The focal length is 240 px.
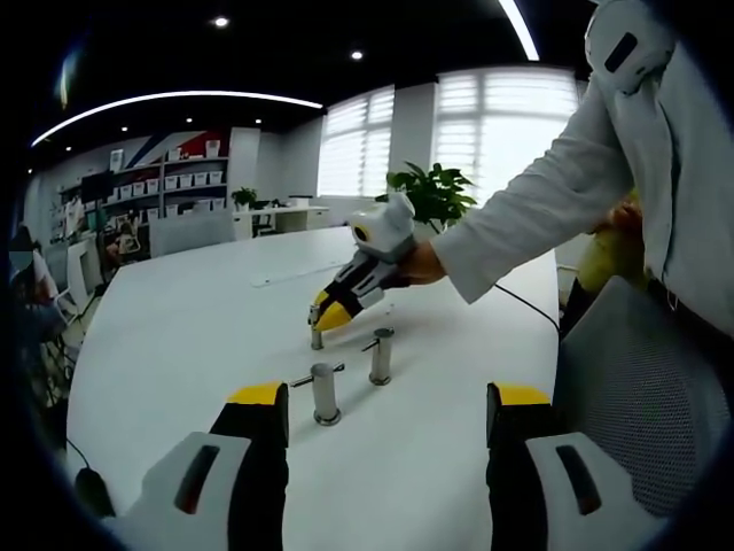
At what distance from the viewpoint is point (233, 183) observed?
158.21 inches

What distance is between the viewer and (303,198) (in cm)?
368.1

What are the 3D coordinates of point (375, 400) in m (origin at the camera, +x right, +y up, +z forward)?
(-0.009, -0.128, 0.235)

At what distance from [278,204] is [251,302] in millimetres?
3543

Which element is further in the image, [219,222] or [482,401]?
[219,222]

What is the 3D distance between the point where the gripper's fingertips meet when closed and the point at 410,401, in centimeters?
14.2

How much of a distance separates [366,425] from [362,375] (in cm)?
7.5

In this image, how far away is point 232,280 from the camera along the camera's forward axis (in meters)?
0.514

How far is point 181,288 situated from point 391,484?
0.590 metres

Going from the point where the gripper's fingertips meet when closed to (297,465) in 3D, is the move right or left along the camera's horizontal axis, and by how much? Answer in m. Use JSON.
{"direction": "left", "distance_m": 0.075}

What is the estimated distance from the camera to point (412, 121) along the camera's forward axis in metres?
2.558

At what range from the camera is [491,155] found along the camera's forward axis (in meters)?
2.090

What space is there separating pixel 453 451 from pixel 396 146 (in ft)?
10.576

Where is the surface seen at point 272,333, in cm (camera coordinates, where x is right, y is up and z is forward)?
(-16.9, -8.1, 33.3)

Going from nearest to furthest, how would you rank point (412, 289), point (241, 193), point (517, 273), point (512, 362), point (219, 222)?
point (512, 362), point (412, 289), point (517, 273), point (219, 222), point (241, 193)

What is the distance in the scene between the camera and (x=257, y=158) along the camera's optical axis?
431.3 centimetres

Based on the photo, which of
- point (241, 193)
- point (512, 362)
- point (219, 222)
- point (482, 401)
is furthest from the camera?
point (241, 193)

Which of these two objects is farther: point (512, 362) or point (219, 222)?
point (219, 222)

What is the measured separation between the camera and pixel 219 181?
145.79 inches

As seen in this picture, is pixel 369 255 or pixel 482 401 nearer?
pixel 482 401

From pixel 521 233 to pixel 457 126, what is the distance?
264.3 cm

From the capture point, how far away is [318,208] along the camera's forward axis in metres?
3.258

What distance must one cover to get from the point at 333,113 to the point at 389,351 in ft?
15.004

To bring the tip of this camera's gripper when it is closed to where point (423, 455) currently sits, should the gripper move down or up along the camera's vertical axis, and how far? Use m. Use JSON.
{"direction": "down", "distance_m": 0.095}

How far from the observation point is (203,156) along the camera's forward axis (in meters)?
3.349

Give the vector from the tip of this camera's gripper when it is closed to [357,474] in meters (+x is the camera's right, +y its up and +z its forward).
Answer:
(-0.025, -0.098, 0.032)

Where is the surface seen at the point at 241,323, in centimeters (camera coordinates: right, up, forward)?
(-23.6, -7.2, 34.7)
